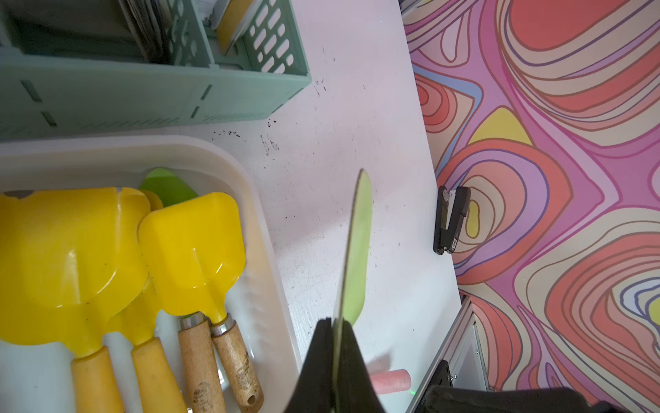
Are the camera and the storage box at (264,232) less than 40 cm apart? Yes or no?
yes
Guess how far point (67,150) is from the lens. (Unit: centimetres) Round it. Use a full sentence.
The distance between the camera and point (67,150) comes out to 12 cm.
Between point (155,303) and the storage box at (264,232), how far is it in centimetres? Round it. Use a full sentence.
Measured in 3D, the distance from the storage box at (264,232) to point (155,303) is 9 cm.
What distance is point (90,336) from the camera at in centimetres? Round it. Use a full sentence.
The range from the camera to point (90,336) is 15 cm.
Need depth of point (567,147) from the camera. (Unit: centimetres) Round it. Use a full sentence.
Point (567,147) lies at roughly 43 cm from the camera.
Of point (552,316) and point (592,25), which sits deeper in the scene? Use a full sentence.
From the camera's viewpoint, the farther of point (552,316) and point (592,25) is point (552,316).
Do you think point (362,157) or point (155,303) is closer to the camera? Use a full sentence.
Between point (362,157) and point (155,303), the lens is nearest to point (155,303).
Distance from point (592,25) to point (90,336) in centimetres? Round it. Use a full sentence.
The vector from point (90,336) to point (592,25) has a length of 72 cm.
